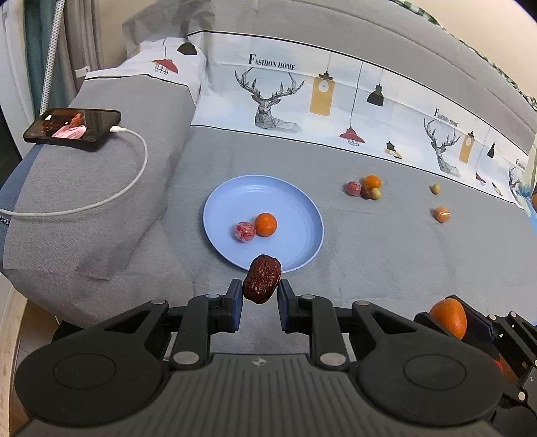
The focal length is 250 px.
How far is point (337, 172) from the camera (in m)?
0.557
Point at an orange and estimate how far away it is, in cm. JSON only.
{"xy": [265, 222], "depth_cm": 40.0}
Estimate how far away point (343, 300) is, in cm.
36.9
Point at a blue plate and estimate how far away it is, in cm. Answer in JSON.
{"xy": [247, 196], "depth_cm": 45.2}
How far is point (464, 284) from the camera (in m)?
0.414
